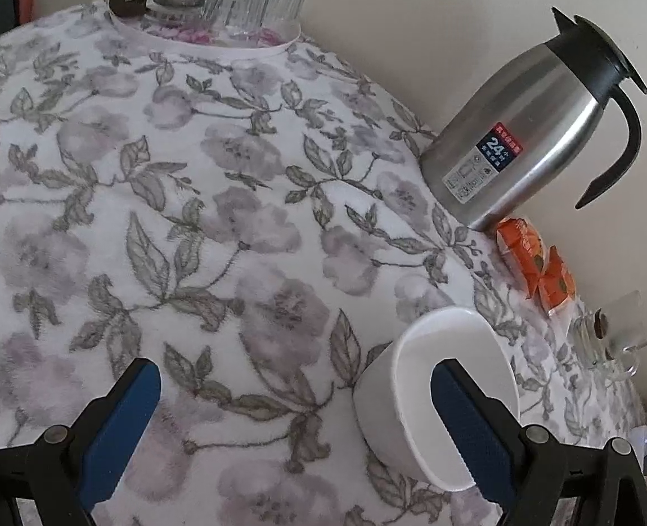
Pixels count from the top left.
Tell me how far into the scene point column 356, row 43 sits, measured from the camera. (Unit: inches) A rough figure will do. Approximately 17 in.
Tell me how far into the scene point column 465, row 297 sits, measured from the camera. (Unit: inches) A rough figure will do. Approximately 12 in.
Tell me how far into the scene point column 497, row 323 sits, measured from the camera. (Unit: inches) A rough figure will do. Approximately 13 in.
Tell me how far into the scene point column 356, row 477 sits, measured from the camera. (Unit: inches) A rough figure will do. Approximately 8 in.
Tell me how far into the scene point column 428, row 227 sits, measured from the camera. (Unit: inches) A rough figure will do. Approximately 13 in.
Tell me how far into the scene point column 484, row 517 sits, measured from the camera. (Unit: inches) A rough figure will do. Approximately 8 in.
